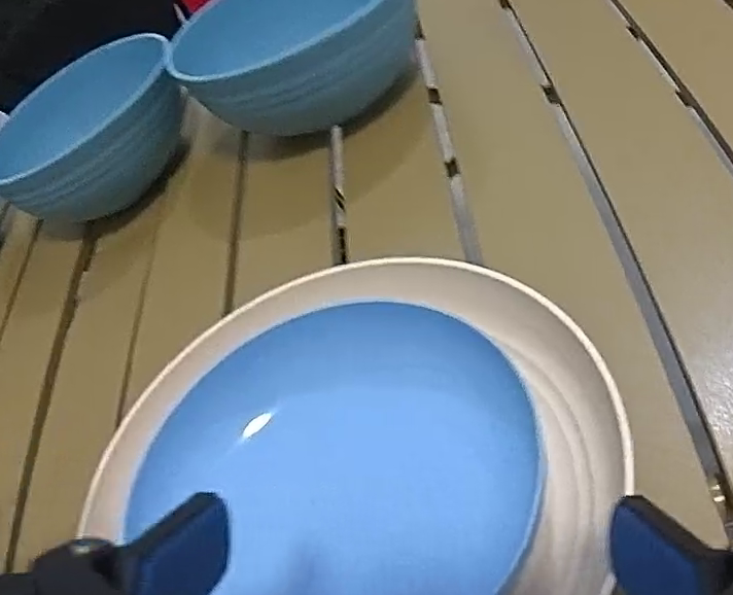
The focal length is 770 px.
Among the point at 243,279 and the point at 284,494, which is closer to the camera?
the point at 284,494

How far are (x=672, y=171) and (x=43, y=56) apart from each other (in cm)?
100.3

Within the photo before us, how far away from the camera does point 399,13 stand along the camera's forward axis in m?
0.374

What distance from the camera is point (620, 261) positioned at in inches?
11.08

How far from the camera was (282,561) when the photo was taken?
240mm

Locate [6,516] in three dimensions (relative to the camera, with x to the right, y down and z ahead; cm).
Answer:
(-17.7, 10.4, 33.4)

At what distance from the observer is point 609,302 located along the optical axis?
27.1 centimetres

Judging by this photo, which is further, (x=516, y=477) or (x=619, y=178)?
(x=619, y=178)

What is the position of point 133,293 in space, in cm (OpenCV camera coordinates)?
(-12.9, -0.3, 41.0)

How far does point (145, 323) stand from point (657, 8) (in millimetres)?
326

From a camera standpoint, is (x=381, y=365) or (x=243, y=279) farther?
(x=243, y=279)

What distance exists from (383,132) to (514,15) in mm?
124

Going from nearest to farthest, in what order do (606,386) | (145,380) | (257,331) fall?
(606,386) → (257,331) → (145,380)

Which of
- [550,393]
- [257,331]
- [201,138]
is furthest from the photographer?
[201,138]

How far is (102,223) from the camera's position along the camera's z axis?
48.5cm

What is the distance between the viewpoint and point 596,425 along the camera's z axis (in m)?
0.222

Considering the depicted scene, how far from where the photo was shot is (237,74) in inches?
14.19

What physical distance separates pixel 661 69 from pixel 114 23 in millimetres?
937

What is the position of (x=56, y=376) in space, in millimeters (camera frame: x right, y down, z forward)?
(-170, 41, 393)

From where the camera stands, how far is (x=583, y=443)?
22.6 cm

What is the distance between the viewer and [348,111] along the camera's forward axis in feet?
1.299

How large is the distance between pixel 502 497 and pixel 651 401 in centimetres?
6.3

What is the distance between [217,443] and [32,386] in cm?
18.1
